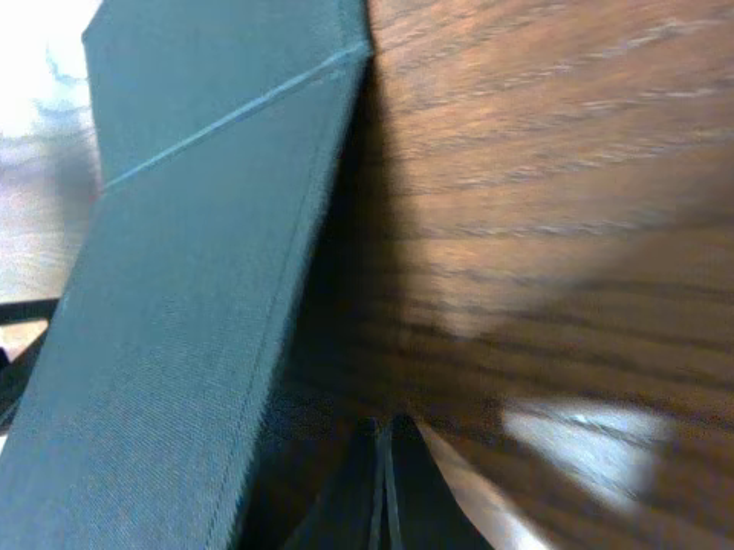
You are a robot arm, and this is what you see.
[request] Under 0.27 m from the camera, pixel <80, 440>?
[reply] yes
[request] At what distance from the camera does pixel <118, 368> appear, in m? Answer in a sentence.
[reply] Pixel <118, 368> lies at roughly 0.140 m from the camera.
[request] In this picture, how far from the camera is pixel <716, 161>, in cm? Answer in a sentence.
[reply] Pixel <716, 161> appears at a camera distance of 5.9 cm.
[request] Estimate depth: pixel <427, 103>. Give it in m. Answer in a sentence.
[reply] From the lens, pixel <427, 103> is about 0.091 m away.
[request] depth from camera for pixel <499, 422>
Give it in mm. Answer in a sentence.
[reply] In camera coordinates, pixel <499, 422> has a depth of 88 mm.
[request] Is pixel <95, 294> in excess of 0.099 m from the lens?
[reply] yes
